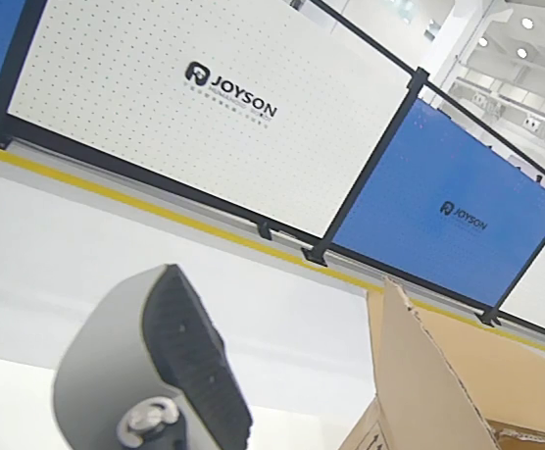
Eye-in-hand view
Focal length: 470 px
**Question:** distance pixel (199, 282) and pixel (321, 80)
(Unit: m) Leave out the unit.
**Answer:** 1.11

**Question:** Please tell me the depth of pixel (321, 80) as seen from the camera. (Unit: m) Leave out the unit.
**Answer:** 2.35

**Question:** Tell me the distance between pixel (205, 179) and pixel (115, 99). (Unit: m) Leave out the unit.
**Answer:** 0.49

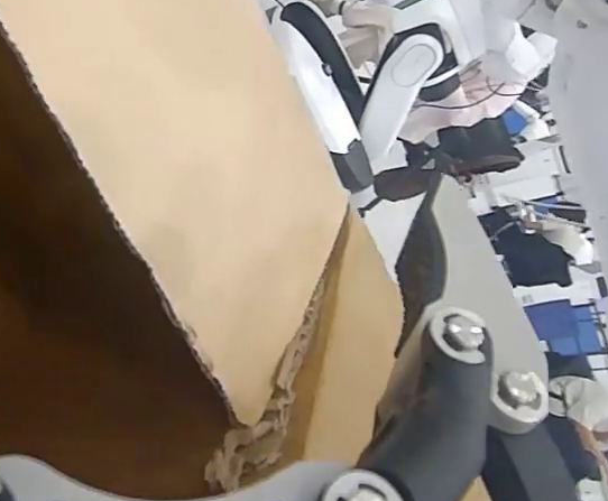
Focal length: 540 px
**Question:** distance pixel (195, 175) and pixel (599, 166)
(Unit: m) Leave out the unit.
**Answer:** 0.38

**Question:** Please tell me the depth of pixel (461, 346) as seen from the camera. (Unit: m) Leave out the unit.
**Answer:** 0.09

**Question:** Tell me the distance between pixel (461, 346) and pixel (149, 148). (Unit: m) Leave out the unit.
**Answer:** 0.08

